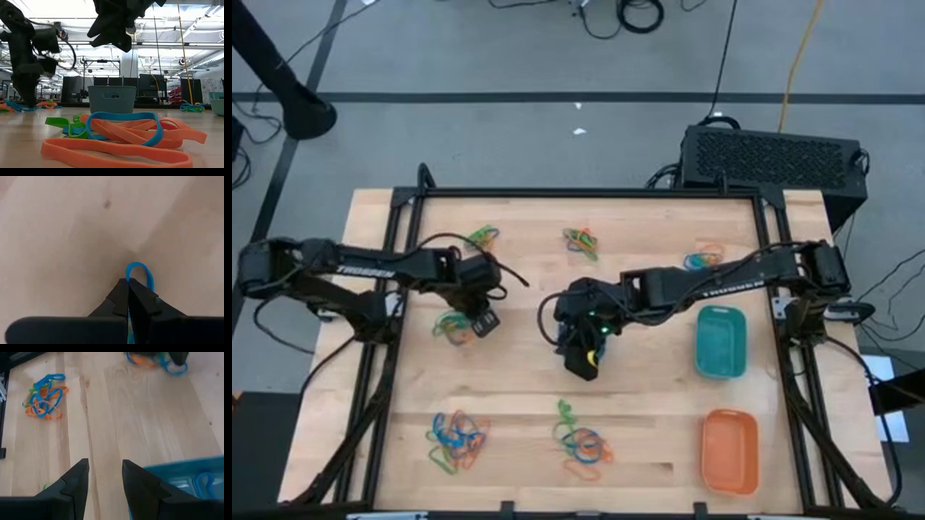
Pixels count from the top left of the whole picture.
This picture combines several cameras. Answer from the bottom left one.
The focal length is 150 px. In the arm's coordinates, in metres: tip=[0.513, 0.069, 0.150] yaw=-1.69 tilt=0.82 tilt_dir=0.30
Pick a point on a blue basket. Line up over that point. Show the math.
Blue basket: at (196, 478)
Where the gripper would land: (138, 482)
Error right in the image ≈ 0.078 m
Error up in the image ≈ 0.002 m
Image right, in the arm's axes = (cos(yaw), sin(yaw)) = (cos(-1.69), sin(-1.69)) = (-0.119, -0.993)
Image up, in the arm's axes = (-sin(yaw), cos(yaw)) = (0.993, -0.119)
Move = error right × image right + error up × image up = 0.078 × (-0.119, -0.993) + 0.002 × (0.993, -0.119) = (-0.007, -0.078) m
New position = tip + move = (0.513, 0.069) + (-0.007, -0.078) = (0.506, -0.009) m
Length of the move = √((-0.007)² + (-0.078)²) = 0.078 m
Lined up already (within 0.02 m)? 0.078 ≥ 0.02, so no
